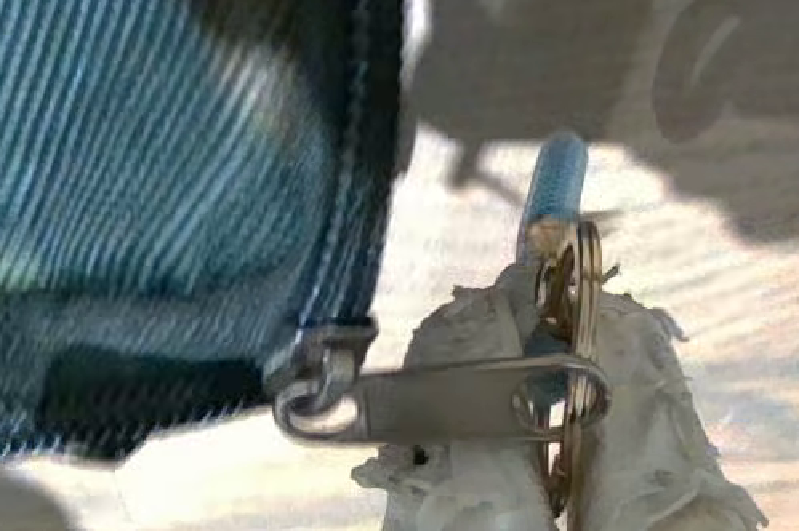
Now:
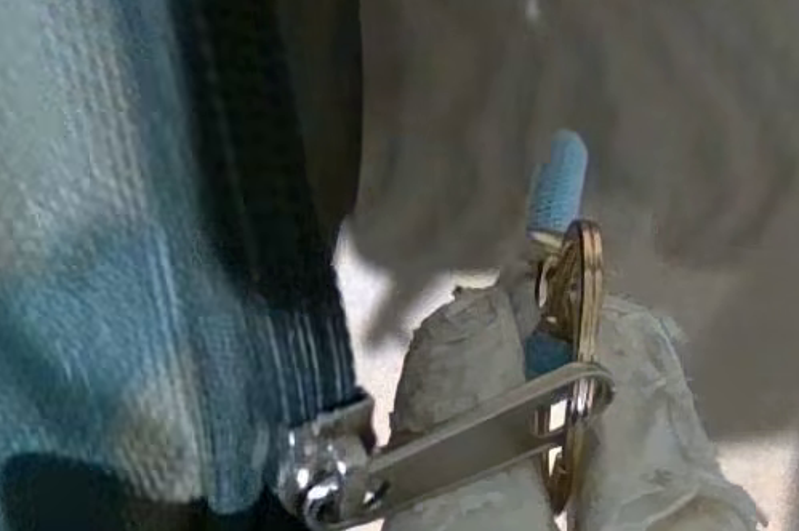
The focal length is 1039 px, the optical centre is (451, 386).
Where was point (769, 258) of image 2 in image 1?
out of view
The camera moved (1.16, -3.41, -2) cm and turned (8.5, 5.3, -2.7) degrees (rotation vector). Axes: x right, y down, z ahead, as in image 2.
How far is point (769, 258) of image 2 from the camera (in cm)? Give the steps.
In image 1: out of view, so can't triangulate
Depth: about 27.9 cm
